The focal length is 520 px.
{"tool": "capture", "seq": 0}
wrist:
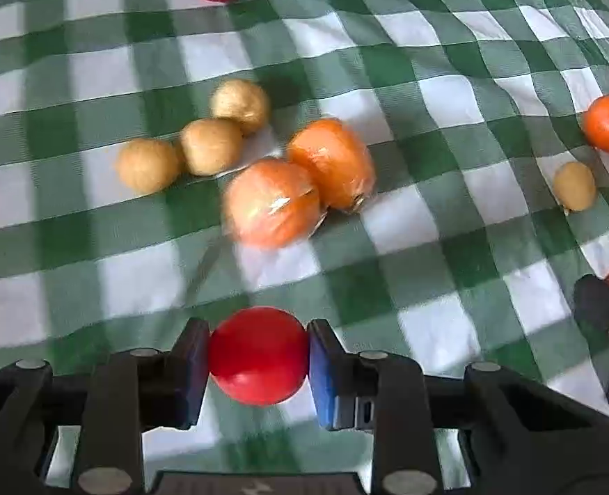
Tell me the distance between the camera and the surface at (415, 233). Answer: 24 cm.
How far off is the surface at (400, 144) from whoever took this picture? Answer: 25 cm.
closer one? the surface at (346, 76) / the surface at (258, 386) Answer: The surface at (258, 386).
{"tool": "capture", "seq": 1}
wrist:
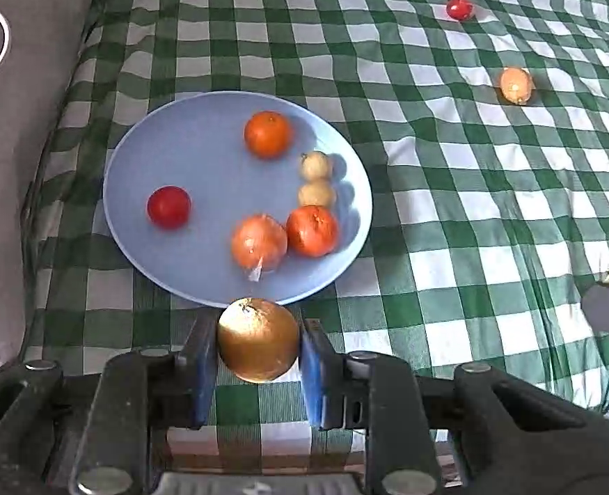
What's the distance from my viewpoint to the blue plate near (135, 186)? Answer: 36 cm.
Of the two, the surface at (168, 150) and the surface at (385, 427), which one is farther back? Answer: The surface at (168, 150).
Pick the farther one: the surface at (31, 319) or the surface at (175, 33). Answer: The surface at (175, 33).
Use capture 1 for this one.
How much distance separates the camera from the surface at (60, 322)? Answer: 31 cm.
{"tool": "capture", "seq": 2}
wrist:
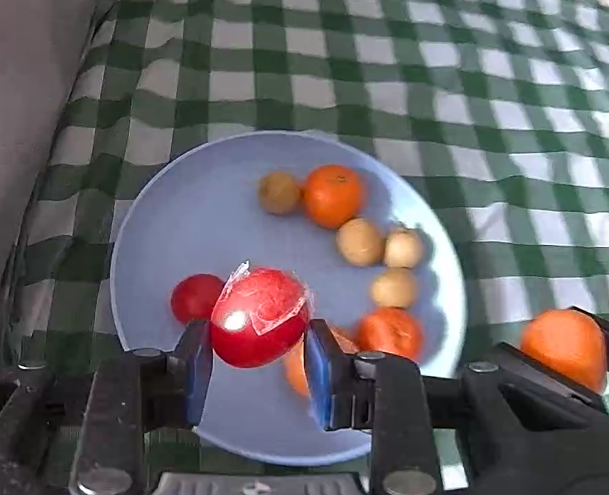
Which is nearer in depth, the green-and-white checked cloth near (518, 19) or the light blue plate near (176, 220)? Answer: The light blue plate.
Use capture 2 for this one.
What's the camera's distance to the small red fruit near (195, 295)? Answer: 26 cm.
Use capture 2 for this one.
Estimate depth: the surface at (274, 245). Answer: 30 cm.
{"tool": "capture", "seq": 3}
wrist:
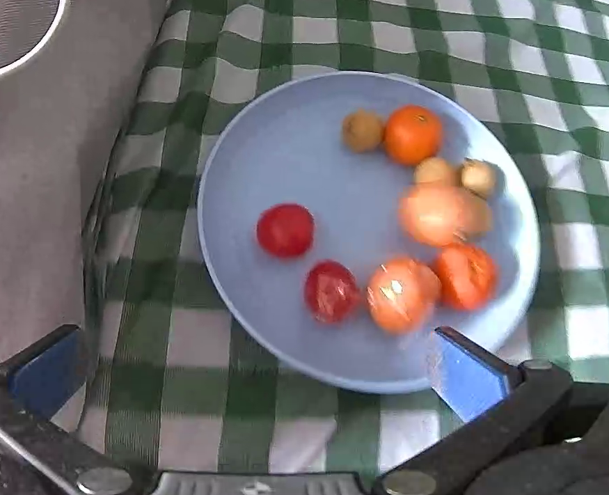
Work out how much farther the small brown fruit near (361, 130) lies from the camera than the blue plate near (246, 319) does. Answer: 6 cm.
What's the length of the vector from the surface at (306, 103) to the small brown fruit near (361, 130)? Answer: 4 cm.
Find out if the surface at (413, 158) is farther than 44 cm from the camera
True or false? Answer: False.
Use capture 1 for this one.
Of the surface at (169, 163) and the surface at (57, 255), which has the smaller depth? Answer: The surface at (57, 255).
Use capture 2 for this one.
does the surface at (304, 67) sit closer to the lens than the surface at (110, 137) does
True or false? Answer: False.
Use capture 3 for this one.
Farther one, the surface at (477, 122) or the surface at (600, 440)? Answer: The surface at (477, 122).
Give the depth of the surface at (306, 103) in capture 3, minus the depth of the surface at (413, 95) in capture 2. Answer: -8 cm.
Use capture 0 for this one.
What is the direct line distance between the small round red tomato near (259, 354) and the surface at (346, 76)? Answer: 18 cm.
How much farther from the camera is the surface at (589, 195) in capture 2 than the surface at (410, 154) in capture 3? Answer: 8 cm.
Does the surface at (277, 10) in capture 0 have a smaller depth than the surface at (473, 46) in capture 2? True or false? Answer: True.
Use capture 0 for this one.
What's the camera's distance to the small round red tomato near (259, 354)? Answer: 13 cm.
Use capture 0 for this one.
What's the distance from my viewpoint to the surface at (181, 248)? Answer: 21 cm.
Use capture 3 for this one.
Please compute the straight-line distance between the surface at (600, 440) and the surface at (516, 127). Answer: 32 cm.
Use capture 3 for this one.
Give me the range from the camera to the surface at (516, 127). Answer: 35 cm.
